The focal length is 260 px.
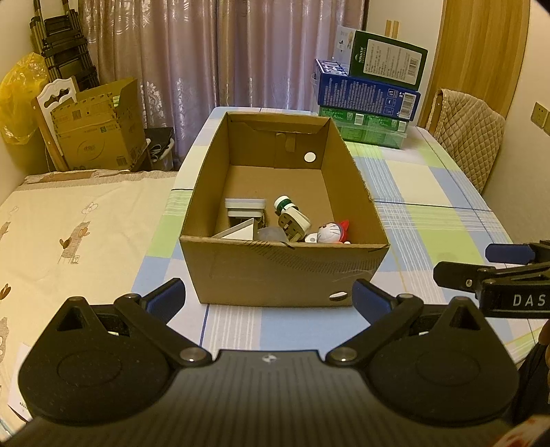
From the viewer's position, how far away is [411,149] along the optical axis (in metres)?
0.687

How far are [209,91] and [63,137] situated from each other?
3.165 feet

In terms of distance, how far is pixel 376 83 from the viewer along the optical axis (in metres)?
0.545

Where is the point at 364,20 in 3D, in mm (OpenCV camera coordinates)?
(570, -1188, 1125)

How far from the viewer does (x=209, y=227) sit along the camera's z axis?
0.373 meters

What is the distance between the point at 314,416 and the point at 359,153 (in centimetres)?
66.9

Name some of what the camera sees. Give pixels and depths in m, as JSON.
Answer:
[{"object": "open cardboard box", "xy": [275, 275], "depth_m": 0.271}, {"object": "white plug", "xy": [294, 224], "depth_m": 0.393}, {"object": "checked table", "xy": [412, 192], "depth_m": 0.532}, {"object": "white case", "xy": [246, 206], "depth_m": 0.392}, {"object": "bed", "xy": [69, 224], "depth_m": 0.773}, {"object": "green-and-white roll", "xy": [283, 203], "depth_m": 0.437}]

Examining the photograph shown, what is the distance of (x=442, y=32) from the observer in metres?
0.549

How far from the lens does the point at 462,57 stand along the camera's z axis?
0.595 m

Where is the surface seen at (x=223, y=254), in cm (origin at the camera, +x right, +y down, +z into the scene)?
(-4.6, 3.6, 24.8)

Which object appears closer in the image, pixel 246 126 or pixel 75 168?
pixel 246 126

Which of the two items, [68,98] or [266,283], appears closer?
[266,283]

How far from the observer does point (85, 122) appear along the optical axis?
2.910 feet

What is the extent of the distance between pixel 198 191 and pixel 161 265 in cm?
14.3

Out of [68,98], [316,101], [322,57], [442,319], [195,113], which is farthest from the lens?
[195,113]

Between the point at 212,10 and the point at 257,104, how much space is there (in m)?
0.707

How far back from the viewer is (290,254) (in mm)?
246

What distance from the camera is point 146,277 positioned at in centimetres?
34.7
